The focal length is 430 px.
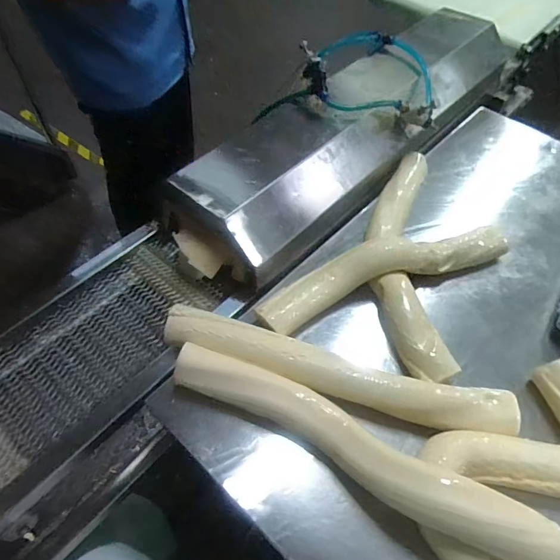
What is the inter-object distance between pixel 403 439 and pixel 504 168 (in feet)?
1.751

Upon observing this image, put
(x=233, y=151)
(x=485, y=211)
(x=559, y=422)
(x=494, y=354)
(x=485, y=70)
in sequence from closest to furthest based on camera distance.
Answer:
1. (x=559, y=422)
2. (x=494, y=354)
3. (x=233, y=151)
4. (x=485, y=211)
5. (x=485, y=70)

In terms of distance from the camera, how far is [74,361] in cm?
52.4

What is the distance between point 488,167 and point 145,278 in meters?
0.610

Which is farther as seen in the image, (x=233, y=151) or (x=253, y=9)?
(x=253, y=9)

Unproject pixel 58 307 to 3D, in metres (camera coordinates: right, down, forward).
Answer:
(-0.296, 0.036, 0.570)

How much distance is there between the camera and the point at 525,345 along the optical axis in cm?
52.6

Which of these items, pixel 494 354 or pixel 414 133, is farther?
pixel 414 133

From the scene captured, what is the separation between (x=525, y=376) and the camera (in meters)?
0.496

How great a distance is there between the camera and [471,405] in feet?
1.476

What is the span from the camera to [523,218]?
0.670m

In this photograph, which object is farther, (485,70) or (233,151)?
(485,70)

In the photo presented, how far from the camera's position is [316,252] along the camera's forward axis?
606 mm

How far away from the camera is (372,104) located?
0.655m

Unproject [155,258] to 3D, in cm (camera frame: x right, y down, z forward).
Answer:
(-17.9, -3.0, 61.3)

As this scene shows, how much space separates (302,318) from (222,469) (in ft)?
0.639

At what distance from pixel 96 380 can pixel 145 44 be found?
0.675 m

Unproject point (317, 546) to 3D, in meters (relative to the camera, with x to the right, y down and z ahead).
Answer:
(0.035, 0.250, 0.399)

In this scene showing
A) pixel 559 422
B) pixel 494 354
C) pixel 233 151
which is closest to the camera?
pixel 559 422

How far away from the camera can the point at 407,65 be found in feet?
2.386

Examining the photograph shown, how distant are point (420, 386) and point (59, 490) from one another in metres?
0.425

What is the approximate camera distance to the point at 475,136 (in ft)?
2.613

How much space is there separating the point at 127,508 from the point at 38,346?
236mm
